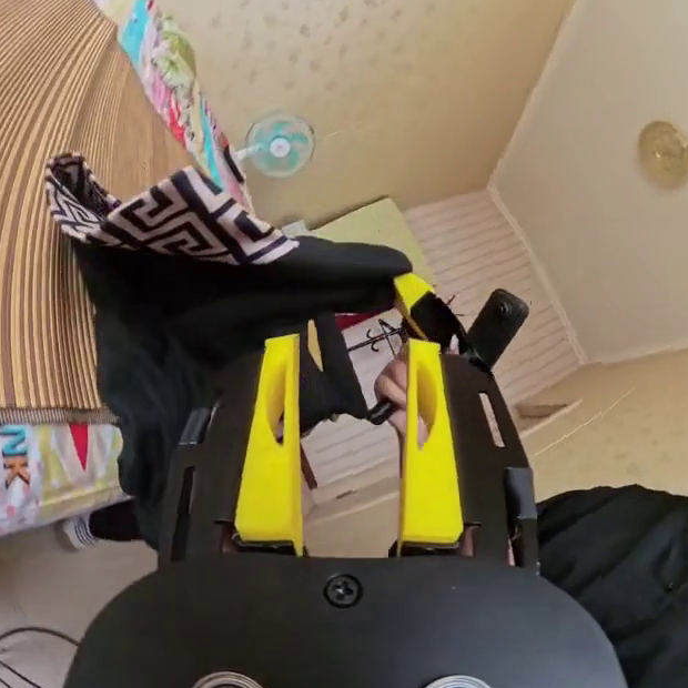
1. What distance separates the spot at (388, 98) from the spot at (619, 309) (m)?
2.65
2. Check: the spot at (442, 256) nearer than 2 m to camera?
Nope
3. If you measured straight from the spot at (324, 76) to the spot at (362, 171) with a ruler, what would you get (m)?
1.02
